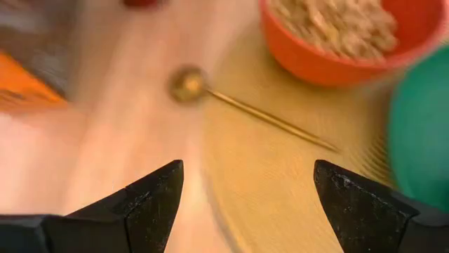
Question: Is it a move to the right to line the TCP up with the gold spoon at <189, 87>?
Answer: nope

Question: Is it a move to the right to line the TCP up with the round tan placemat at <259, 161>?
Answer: yep

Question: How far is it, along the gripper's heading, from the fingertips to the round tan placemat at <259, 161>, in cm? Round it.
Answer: ~10 centimeters

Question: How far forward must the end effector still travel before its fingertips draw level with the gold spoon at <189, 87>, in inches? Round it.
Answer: ~6 inches

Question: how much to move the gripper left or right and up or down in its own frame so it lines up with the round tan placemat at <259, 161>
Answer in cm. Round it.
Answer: 2 centimeters to the right, 5 centimeters down

